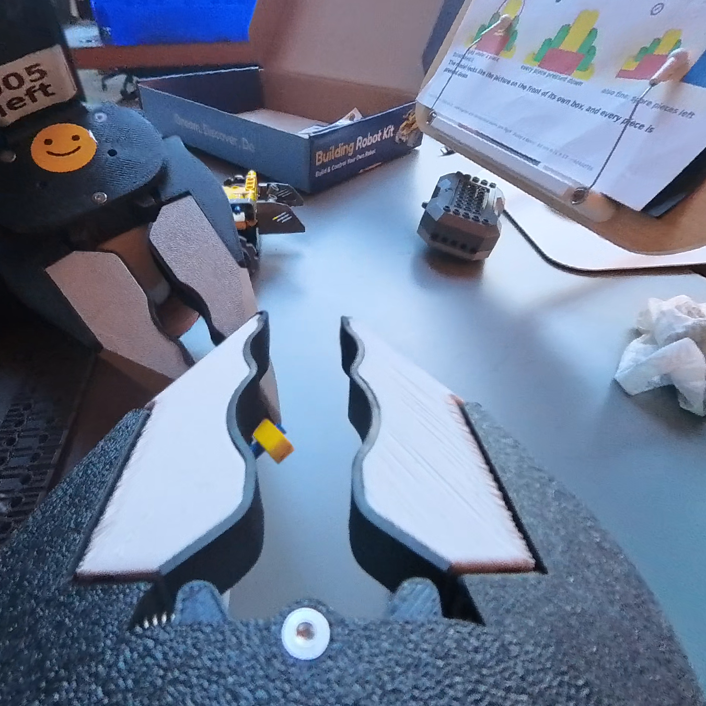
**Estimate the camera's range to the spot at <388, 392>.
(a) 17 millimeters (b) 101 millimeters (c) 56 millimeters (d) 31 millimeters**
(b) 101 millimeters

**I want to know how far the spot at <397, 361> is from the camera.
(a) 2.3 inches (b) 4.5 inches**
(b) 4.5 inches

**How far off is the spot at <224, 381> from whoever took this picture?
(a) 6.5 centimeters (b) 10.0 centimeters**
(b) 10.0 centimeters

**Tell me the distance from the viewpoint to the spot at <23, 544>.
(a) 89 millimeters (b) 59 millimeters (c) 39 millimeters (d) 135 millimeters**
(b) 59 millimeters

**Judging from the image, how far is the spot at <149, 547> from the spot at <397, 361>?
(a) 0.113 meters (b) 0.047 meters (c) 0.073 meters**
(c) 0.073 meters

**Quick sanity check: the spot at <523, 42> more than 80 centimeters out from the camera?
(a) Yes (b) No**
(b) No

